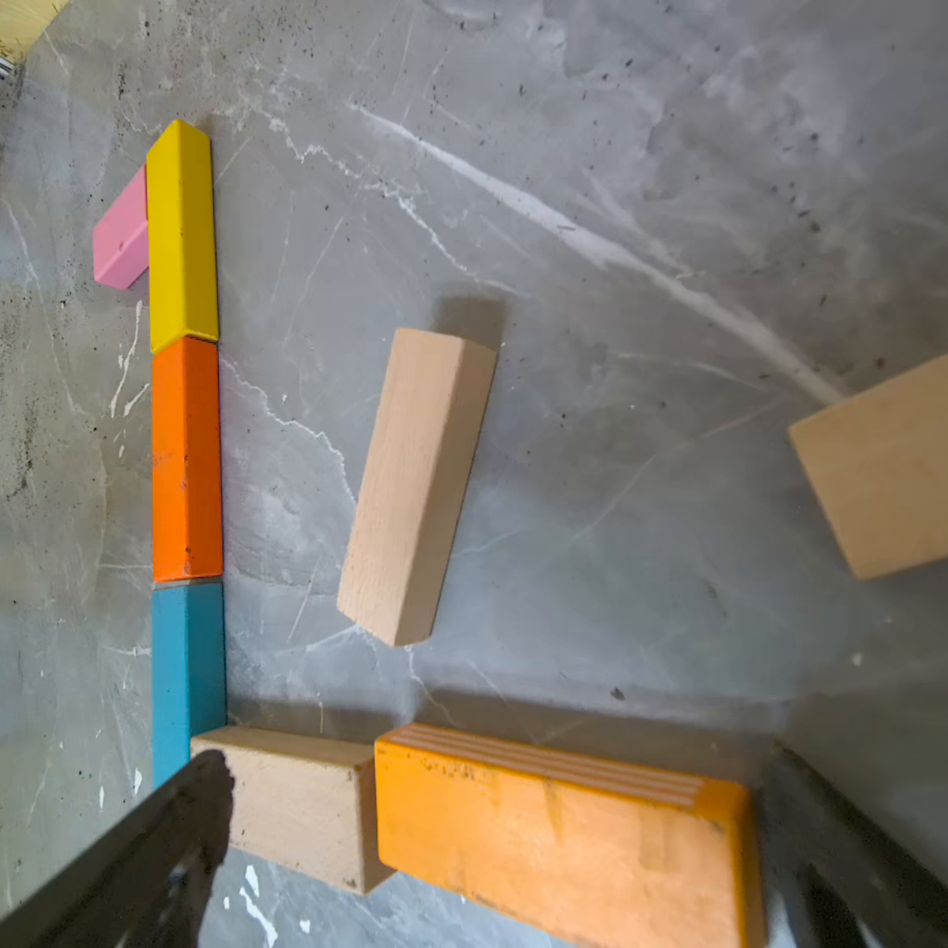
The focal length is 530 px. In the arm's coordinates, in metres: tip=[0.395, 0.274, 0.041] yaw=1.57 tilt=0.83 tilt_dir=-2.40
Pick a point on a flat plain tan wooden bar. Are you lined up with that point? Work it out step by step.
Flat plain tan wooden bar: pixel (415, 486)
Spot straight below the gripper: (577, 727)
Offset right in the image ≈ -0.036 m
Offset up in the image ≈ 0.053 m
Image right, in the arm's axes = (cos(yaw), sin(yaw)) = (cos(1.57), sin(1.57)) = (0.001, 1.000)
Image up, in the arm's axes = (-sin(yaw), cos(yaw)) = (-1.000, 0.001)
Move = offset right × image right + offset up × image up = -0.036 × (0.001, 1.000) + 0.053 × (-1.000, 0.001) = (-0.053, -0.036) m
Target = tip + move = (0.395, 0.274) + (-0.053, -0.036) = (0.342, 0.238) m
Length of the move = √((-0.053)² + (-0.036)²) = 0.064 m
Lined up (within 0.02 m)? 0.064 ≥ 0.02, so no
